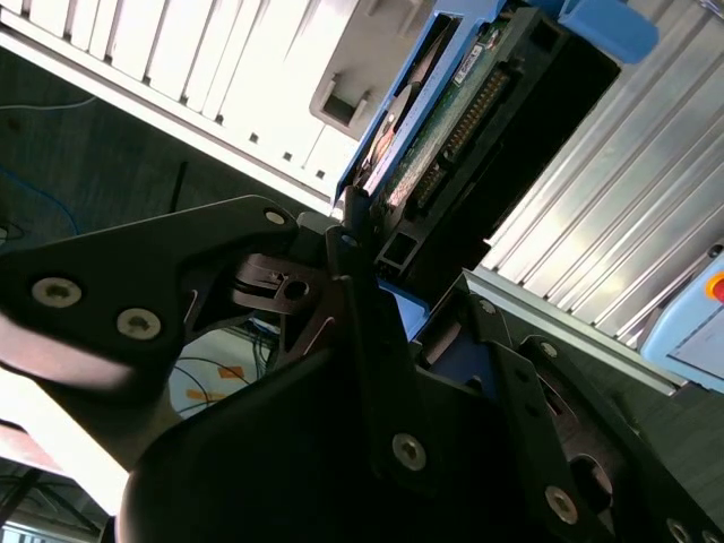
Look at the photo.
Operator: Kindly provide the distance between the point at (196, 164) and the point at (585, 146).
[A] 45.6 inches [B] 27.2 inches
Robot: A
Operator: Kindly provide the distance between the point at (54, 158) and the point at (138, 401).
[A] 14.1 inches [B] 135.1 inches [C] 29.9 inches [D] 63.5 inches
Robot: D
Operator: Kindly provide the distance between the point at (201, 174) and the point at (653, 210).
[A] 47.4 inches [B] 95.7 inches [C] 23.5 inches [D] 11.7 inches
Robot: A
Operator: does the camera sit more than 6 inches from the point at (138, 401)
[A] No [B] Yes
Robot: A
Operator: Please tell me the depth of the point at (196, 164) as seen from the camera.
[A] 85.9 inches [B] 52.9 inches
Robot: B
